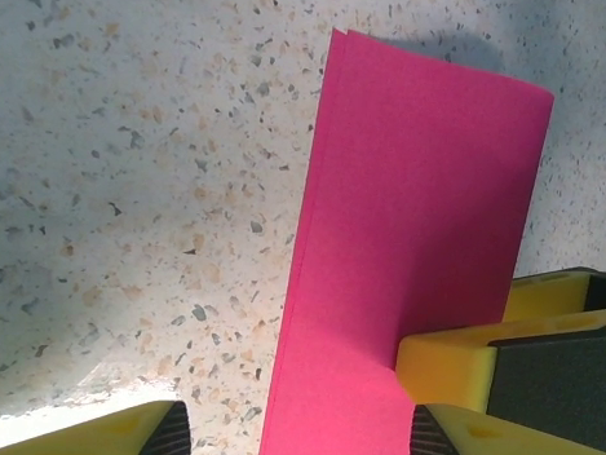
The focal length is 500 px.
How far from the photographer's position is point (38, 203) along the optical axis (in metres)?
0.095

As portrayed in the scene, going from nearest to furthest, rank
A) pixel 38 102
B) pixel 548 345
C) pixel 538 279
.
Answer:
pixel 38 102
pixel 548 345
pixel 538 279

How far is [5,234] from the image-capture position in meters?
0.092

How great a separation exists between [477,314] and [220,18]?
0.132 m

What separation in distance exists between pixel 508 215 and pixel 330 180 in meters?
0.076

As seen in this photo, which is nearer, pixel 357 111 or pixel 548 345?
pixel 548 345

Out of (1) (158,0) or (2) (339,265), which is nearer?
(1) (158,0)

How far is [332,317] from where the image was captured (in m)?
0.154

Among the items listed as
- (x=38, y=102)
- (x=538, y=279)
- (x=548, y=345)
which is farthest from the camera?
(x=538, y=279)

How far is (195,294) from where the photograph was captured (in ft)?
0.403

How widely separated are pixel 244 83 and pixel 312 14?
0.029 m

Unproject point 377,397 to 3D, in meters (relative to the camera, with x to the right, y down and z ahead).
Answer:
(0.025, 0.057, 0.168)

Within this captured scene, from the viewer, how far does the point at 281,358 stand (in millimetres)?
146

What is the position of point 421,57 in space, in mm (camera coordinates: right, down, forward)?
(38, -54, 163)

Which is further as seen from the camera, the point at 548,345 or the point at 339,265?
the point at 339,265

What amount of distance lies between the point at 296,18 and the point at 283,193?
0.045m

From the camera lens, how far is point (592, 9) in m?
0.257

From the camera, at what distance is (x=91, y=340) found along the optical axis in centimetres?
10.6

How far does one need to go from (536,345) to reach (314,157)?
7.5 cm

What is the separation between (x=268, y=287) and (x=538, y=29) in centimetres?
17.3

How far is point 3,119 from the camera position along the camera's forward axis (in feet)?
0.291

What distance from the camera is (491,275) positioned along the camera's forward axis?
0.600ft

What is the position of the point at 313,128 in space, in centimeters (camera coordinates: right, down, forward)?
(0.3, -2.7, 14.1)
